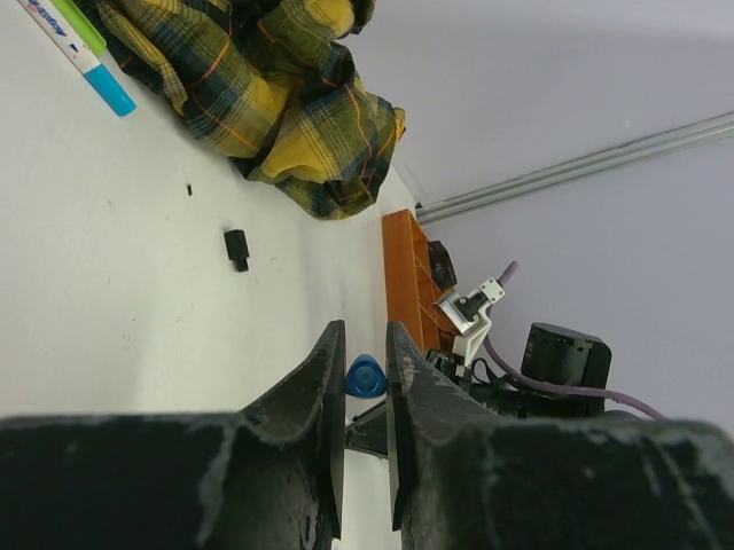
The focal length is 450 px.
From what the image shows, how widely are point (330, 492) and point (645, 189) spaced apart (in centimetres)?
98.4

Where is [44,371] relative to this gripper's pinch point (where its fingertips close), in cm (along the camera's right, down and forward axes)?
(-15.2, 2.6, 5.7)

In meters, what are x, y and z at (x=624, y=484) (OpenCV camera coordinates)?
(0.018, 0.015, 0.031)

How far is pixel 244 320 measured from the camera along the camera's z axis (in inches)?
13.91

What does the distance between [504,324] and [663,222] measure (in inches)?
13.93

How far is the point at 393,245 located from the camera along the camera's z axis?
713 mm

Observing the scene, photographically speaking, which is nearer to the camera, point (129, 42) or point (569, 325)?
point (129, 42)

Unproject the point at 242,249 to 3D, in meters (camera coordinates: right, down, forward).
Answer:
(-0.104, -0.020, 0.354)

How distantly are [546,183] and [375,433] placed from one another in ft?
2.45

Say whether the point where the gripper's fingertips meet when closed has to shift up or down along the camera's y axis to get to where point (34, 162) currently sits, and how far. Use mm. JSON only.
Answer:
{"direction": "up", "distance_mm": 77}

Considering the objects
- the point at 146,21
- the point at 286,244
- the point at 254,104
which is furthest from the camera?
the point at 286,244

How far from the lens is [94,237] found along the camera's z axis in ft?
0.82

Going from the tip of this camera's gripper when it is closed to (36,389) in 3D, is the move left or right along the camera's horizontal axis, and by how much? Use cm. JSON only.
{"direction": "left", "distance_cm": 15.2}

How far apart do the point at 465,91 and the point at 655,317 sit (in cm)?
51.6

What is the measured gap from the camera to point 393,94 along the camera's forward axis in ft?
2.45

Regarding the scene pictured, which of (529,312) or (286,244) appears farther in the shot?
(529,312)

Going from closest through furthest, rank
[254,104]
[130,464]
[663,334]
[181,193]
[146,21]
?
[130,464] < [146,21] < [181,193] < [254,104] < [663,334]

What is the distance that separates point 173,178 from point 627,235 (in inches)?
32.62

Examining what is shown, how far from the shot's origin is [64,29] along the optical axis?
0.25 metres

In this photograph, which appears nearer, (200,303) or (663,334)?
(200,303)

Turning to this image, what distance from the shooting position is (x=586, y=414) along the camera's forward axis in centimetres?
38.3

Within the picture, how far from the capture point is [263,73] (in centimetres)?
36.0

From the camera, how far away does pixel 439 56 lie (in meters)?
0.69

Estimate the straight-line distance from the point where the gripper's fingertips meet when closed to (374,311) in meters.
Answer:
0.47

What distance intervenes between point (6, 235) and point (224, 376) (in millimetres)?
156

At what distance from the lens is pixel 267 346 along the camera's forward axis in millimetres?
372

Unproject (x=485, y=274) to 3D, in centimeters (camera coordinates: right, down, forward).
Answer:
(23.5, 0.1, 94.1)
